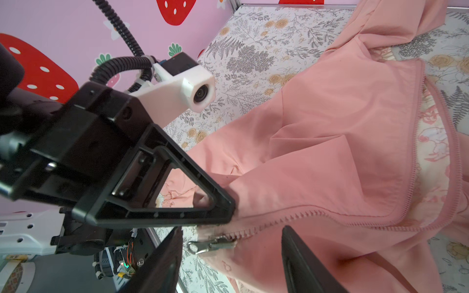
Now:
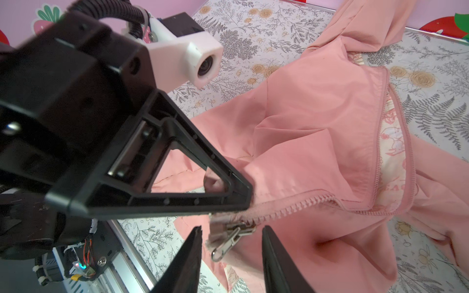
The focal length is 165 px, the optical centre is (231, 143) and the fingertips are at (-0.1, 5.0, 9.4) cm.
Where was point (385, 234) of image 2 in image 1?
[426, 255]
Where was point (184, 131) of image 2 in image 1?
[173, 156]
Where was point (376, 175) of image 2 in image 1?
[410, 184]
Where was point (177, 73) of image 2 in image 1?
[176, 104]
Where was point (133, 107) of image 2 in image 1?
[132, 141]
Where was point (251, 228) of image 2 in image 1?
[233, 242]
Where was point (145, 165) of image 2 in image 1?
[143, 185]
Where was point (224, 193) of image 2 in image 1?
[209, 208]
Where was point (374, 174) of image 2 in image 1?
[408, 184]
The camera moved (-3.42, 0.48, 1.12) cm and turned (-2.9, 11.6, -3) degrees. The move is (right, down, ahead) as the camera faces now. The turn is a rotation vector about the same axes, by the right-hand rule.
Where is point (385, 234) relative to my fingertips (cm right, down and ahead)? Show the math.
Same point in image 1: (426, 255)
Lens distortion: small
Without the rotation = (426, 255) rotated by (2.9, -11.6, 3) degrees = (352, 233)
Shift in x = 352 - 385 = -33 px
Pixels from centre = 352 - 231 = 121 px
Depth = (focal length · move right - pixels from centre · move ahead) / shift = (165 · (-3.42) - 121 · 1.12) / (-33) = (-564.3 - 135.52) / (-33) = -699.82 / (-33) = 21.2 cm
Right of the camera ≈ 19.8 cm
Down from the camera ≈ 11.0 cm
From the fingertips = (right, down, depth) - fingertips = (19.8, 11.0, 21.2) - (-0.1, 5.0, 9.4) = (19.9, 6.0, 11.8) cm
Between the fingers? no
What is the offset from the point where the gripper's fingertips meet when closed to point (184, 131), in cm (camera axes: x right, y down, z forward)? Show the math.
Same point in image 1: (173, 156)
Lens distortion: small
Without the rotation = (173, 156) rotated by (2.9, -11.6, 3) degrees = (132, 144)
Shift in x = 132 - 184 = -52 px
Pixels from centre = 132 - 231 = -99 px
Depth = (focal length · move right - pixels from centre · move ahead) / shift = (165 · (-3.42) - (-99) · 1.12) / (-52) = (-564.3 - (-110.88)) / (-52) = -453.42 / (-52) = 8.7 cm
Right of the camera = (x - centre x) · depth / focal length = (184 - 231) · 8.7 / 165 = -2.5 cm
Down from the camera = (y - centre y) · depth / focal length = (131 - 143) · 8.7 / 165 = -0.6 cm
From the fingertips = (right, down, depth) - fingertips = (-2.5, -0.6, 8.7) - (-0.1, 5.0, 9.4) = (-2.4, -5.6, -0.7) cm
Between the fingers? no
